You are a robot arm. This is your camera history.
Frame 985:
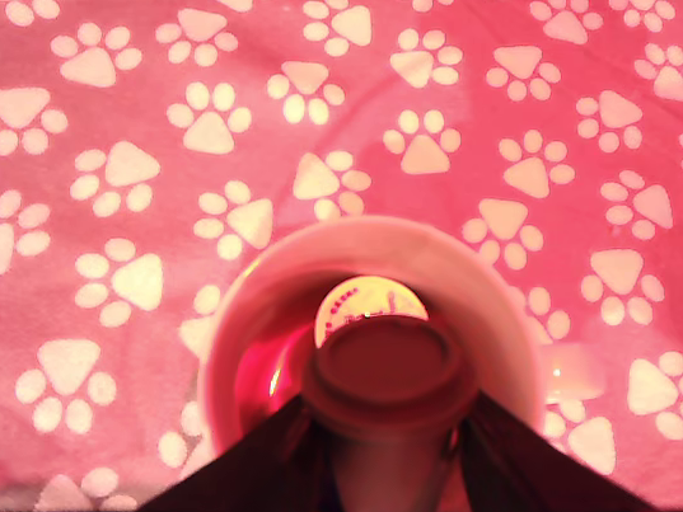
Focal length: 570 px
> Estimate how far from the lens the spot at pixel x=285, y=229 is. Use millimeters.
approx. 228 millimetres
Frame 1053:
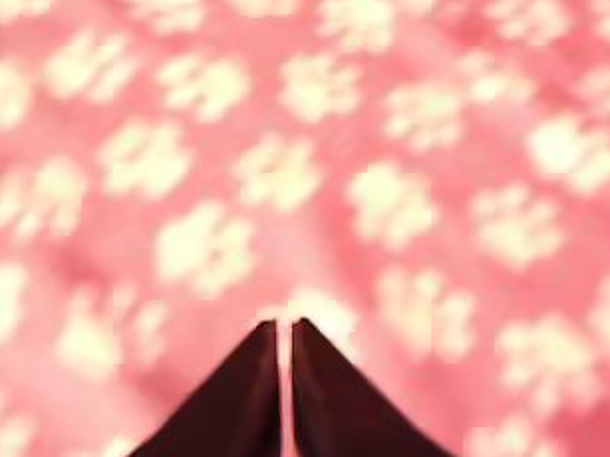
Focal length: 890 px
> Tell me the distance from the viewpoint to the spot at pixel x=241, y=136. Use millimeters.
approx. 323 millimetres
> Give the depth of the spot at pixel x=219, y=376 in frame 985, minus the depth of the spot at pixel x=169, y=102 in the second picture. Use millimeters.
-190 millimetres
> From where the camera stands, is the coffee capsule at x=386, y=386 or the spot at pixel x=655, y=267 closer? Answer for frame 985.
the coffee capsule at x=386, y=386
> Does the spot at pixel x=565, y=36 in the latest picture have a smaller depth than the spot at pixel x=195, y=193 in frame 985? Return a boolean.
false
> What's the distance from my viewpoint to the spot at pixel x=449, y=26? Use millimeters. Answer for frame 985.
approx. 268 millimetres
